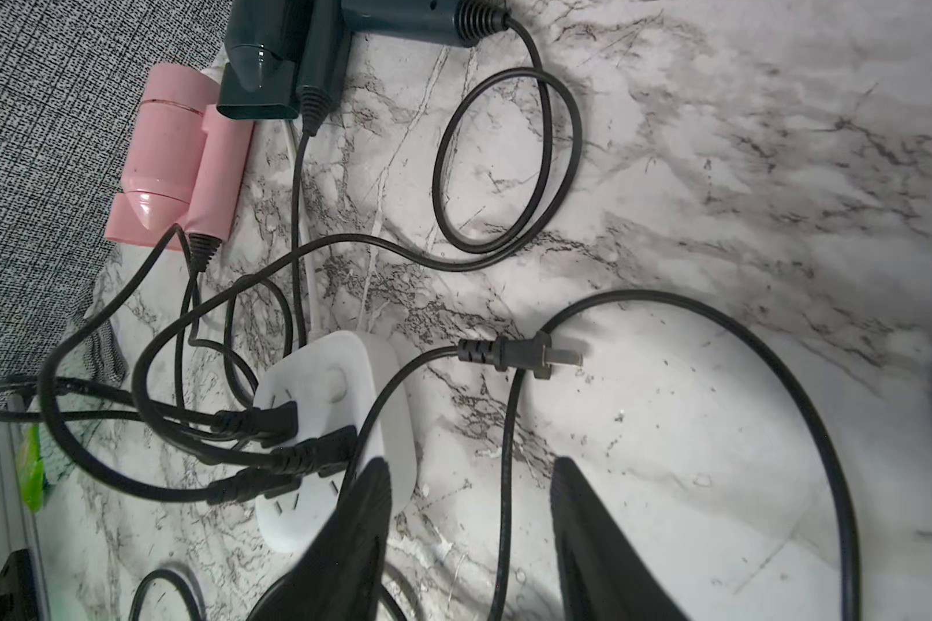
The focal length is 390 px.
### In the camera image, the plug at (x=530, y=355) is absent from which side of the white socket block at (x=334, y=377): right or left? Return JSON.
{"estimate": "left"}

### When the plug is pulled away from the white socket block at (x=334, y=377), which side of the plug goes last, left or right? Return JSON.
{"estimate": "left"}

